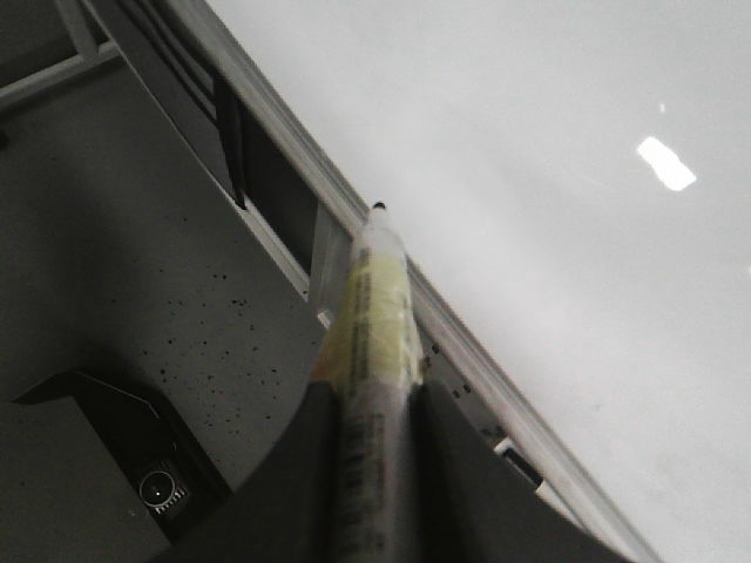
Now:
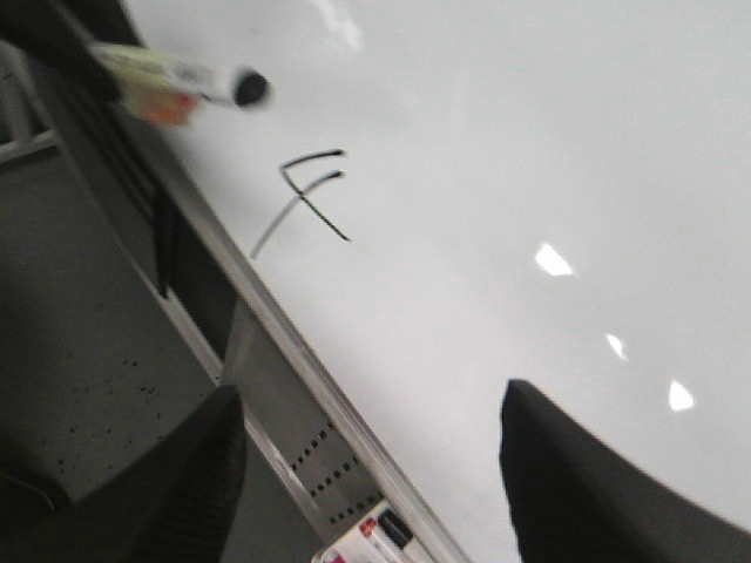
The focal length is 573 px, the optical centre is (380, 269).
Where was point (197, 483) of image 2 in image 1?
on the gripper
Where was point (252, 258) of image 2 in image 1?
[332, 150]
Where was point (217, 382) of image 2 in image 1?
[305, 297]
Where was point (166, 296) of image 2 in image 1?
[243, 206]
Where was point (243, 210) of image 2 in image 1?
[316, 87]
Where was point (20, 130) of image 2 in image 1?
[84, 43]
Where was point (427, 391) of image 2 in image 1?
[575, 315]
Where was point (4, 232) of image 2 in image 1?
[83, 149]
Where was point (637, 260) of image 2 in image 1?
out of view
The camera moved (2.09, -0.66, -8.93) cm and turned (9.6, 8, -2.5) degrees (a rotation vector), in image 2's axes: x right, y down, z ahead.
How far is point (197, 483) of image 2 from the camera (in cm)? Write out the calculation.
Match in image 1: it moves with the camera, so can't triangulate
Depth ~ 8.2 cm
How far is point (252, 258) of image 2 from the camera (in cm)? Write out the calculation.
Match in image 1: (332, 150)
Lens distortion: small
Without the rotation = (332, 150) rotated by (-9.6, -8, 2.5) degrees = (255, 243)
Parallax in y = 243 - 258 = -15 px
Pixels from centre = 243 - 269 = -26 px
Depth = (focal length * move down - pixels from centre * move ahead) / parallax = (573 * (-0.66) - (-26) * (-8.93)) / (-15) = (-378.18 - 232.18) / (-15) = -610.36 / (-15) = 40.7 cm
